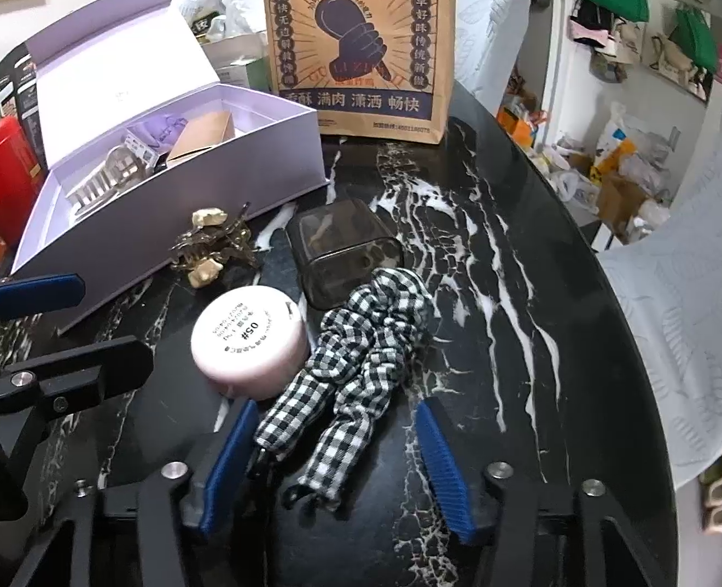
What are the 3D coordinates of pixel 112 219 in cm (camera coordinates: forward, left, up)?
(15.0, 14.0, 4.5)

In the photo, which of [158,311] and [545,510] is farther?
[158,311]

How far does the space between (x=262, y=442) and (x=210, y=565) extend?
57mm

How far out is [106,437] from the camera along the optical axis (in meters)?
0.117

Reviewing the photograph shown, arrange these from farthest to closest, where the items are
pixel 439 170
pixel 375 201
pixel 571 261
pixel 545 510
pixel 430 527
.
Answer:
pixel 439 170 → pixel 375 201 → pixel 571 261 → pixel 430 527 → pixel 545 510

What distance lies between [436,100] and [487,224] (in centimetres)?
12.5

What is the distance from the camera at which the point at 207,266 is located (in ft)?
0.539

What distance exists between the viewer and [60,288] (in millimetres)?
120

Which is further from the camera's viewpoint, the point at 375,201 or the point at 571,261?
the point at 375,201

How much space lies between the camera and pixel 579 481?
0.328 feet

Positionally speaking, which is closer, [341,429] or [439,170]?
[341,429]

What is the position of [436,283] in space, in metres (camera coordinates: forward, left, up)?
(0.171, -0.039, 0.006)

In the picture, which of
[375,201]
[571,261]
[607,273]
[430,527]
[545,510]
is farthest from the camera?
[607,273]

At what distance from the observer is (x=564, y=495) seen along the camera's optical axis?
0.207ft

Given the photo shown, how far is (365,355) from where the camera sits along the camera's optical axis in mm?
123

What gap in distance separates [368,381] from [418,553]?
0.219 ft

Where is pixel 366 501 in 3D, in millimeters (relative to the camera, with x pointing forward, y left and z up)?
(104, -3, -74)

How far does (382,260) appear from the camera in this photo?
142mm

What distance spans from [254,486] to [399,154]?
0.258 metres

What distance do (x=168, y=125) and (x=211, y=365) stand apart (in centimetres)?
28.1

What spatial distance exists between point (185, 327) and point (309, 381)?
0.085 meters

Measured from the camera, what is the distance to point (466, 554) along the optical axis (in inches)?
3.47

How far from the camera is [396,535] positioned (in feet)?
0.313
